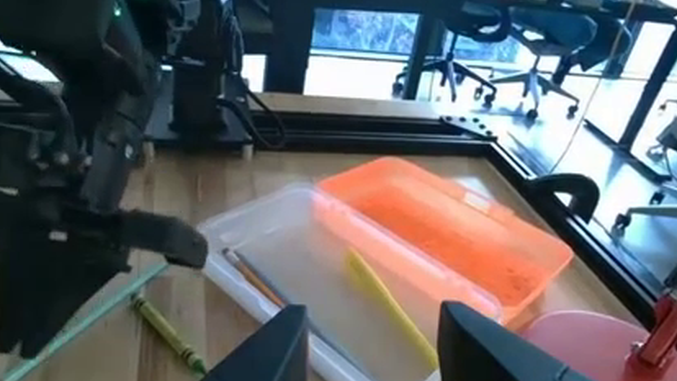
how far away is pixel <643, 18> from the camera in this shot
(in m)
Answer: 2.422 metres
how far away is pixel <216, 301> from the camera in this shot
(in m)
Answer: 0.395 metres
how far away is pixel <180, 282> from the camera in this shot
(in m)
Answer: 0.406 metres
how far away is pixel <97, 262> from the camera in this shot
(in m)
Answer: 0.297 metres
how far away is pixel <385, 152> from the camera in this shot
(in m)
Answer: 0.666 metres
how far away is pixel <197, 293> from the camera in this shot
(in m)
Answer: 0.398 metres
What's the distance to pixel <594, 229> from the camera position (m)?
Answer: 0.551 metres
